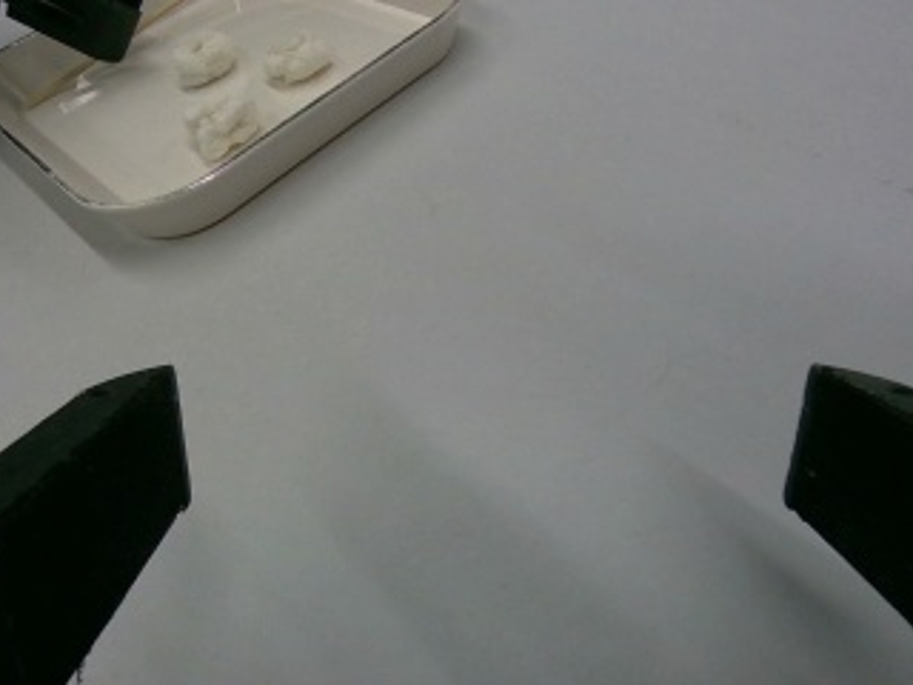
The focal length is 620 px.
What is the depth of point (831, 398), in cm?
8.0
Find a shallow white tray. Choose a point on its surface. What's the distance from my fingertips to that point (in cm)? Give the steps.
Where the fingertips would meet: pixel (475, 378), depth ≈ 11.2 cm
Shallow white tray: pixel (98, 149), depth ≈ 21.7 cm
Ahead = object depth − fingertip depth = 21.7 − 11.2 = 10.5 cm
Right of the fingertips ≈ -12.4 cm
Down from the fingertips ≈ -7.4 cm
Distance = √(ahead² + right² + down²) = √(10.5² + (-12.4)² + (-7.4)²) = 17.9 cm
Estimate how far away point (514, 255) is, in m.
0.157
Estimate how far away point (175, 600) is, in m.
0.117
